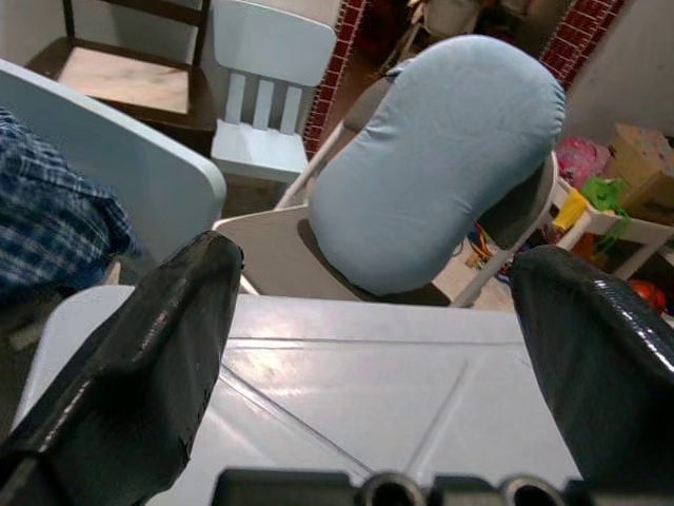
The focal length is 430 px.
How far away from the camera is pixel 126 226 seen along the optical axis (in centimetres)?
40.3

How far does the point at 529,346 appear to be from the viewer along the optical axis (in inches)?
3.90

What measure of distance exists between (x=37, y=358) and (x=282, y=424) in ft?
0.323

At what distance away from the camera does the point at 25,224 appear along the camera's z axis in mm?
317

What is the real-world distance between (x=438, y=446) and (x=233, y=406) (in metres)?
0.094

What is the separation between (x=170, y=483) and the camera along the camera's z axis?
0.074 metres

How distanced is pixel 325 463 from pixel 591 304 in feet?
0.431

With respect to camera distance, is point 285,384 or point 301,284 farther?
point 301,284

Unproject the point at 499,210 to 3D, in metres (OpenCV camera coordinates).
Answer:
(0.271, -0.066, 0.718)

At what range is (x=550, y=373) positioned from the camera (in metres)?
0.087

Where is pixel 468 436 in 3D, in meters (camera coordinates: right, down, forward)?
(0.062, 0.089, 0.204)

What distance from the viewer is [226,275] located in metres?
0.087

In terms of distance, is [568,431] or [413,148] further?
[413,148]

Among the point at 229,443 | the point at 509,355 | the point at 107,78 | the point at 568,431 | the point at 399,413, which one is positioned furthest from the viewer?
the point at 107,78

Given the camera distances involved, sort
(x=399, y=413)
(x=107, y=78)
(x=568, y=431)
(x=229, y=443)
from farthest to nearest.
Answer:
(x=107, y=78), (x=399, y=413), (x=229, y=443), (x=568, y=431)

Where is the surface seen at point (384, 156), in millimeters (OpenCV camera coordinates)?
(83, -165, 760)

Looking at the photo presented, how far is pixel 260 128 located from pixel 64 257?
3.769 feet

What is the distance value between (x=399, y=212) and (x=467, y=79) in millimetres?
245

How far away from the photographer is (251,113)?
139.8 cm

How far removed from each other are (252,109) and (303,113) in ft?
0.565

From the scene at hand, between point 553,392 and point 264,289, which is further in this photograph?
point 264,289

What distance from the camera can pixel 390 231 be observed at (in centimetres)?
73.4

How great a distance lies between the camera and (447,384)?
0.223 metres
